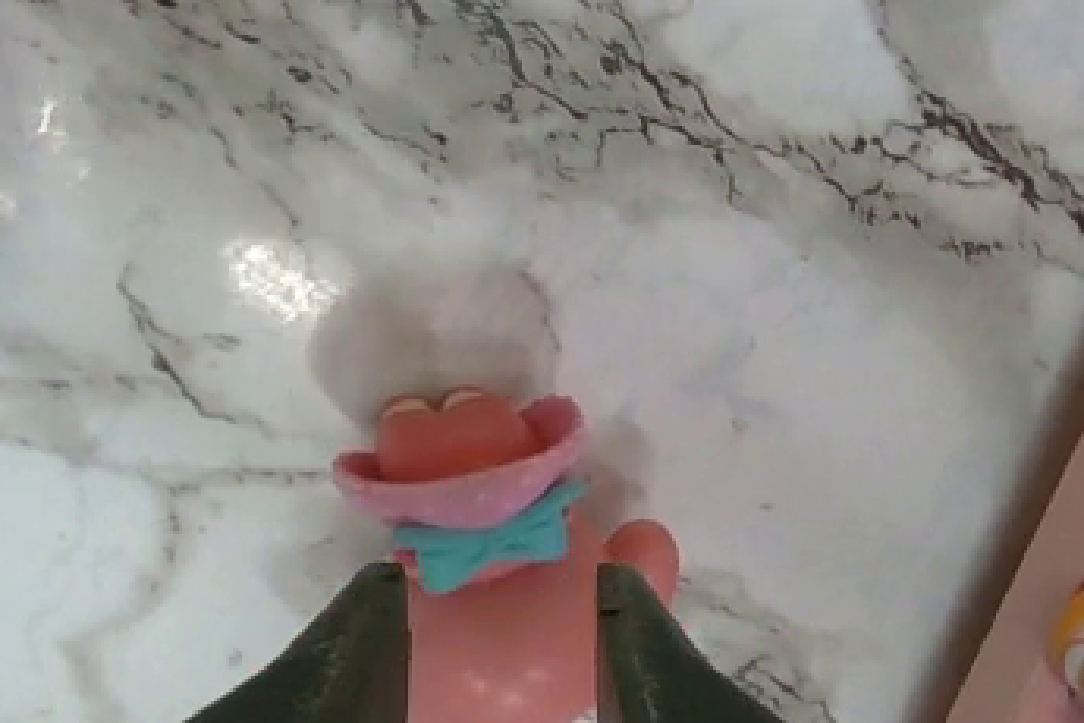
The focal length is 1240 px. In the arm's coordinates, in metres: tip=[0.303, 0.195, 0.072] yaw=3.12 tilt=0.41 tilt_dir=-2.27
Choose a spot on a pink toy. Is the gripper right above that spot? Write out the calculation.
Pink toy: pixel (457, 463)
Going straight down, the gripper lands at: (435, 415)
Offset right in the image ≈ 0.002 m
Offset up in the image ≈ -0.006 m
Image right, in the arm's axes = (cos(yaw), sin(yaw)) = (cos(3.12), sin(3.12)) = (-1.000, 0.022)
Image up, in the arm's axes = (-sin(yaw), cos(yaw)) = (-0.022, -1.000)
Move = offset right × image right + offset up × image up = 0.002 × (-1.000, 0.022) + (-0.006) × (-0.022, -1.000) = (-0.002, 0.006) m
Goal = tip + move = (0.303, 0.195) + (-0.002, 0.006) = (0.301, 0.201) m
Length of the move = √((-0.002)² + 0.006²) = 0.006 m
Lined up (within 0.02 m)? 0.006 < 0.02, so yes
